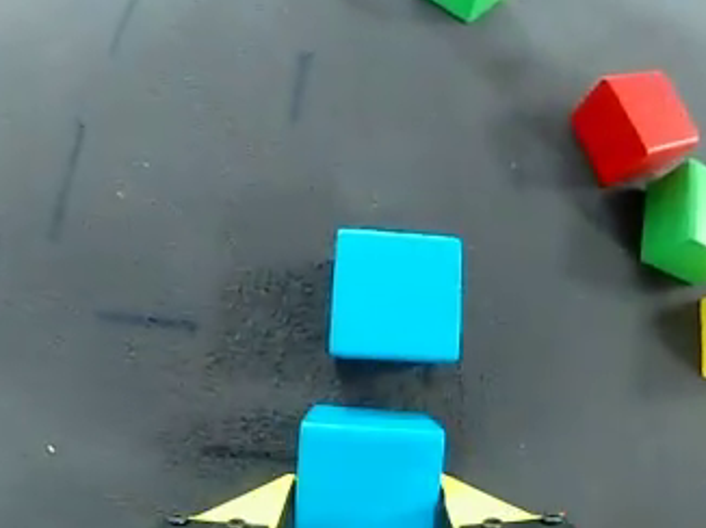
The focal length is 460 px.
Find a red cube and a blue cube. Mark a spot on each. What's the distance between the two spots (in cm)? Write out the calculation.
Red cube: at (633, 126), depth ≈ 11.7 cm
Blue cube: at (369, 462), depth ≈ 9.1 cm
Offset across the image ≈ 12.3 cm
Depth offset = 11.7 - 9.1 = 2.6 cm
Distance = √(offset across the image² + depth offset²) = √(12.3² + 2.6²) = 12.6 cm
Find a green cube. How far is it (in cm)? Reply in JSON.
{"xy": [696, 206], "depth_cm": 11.3}
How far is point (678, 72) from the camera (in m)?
0.158
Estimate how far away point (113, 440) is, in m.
0.125
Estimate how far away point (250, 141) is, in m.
0.142
